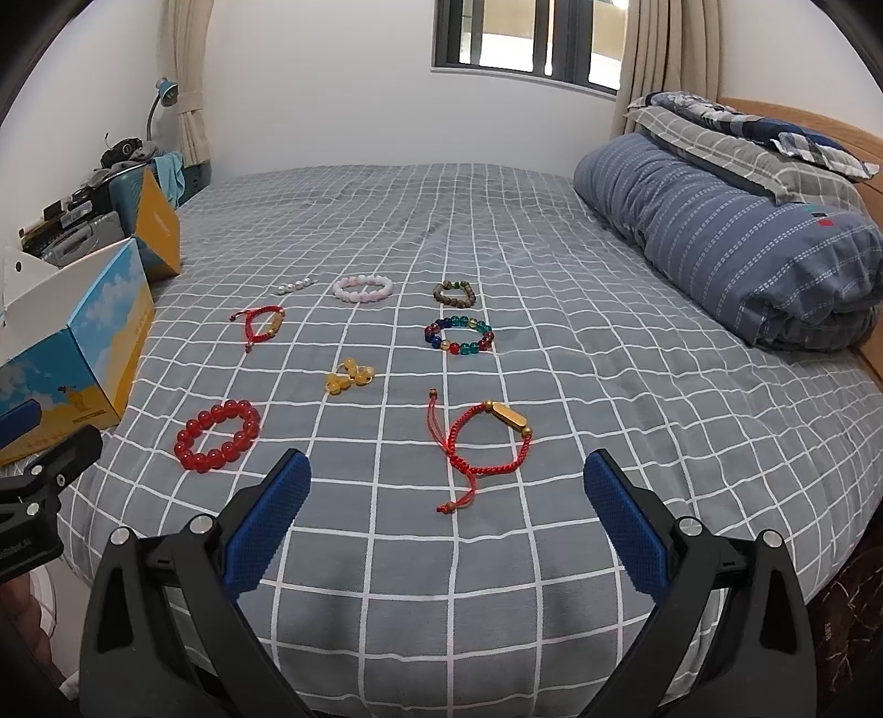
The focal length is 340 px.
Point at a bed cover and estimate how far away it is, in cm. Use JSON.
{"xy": [507, 607], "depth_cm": 14.6}
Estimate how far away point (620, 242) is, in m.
0.73
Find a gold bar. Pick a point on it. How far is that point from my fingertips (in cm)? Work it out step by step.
Where the fingertips would meet: pixel (454, 453), depth ≈ 12.9 cm
Gold bar: pixel (510, 417), depth ≈ 25.6 cm
Ahead = object depth − fingertip depth = 25.6 − 12.9 = 12.7 cm
Right of the fingertips ≈ 4.4 cm
Down from the fingertips ≈ 0.8 cm
Straight-line distance = √(ahead² + right² + down²) = √(12.7² + 4.4² + 0.8²) = 13.5 cm
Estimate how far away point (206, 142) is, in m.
0.93
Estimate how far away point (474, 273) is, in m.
0.49
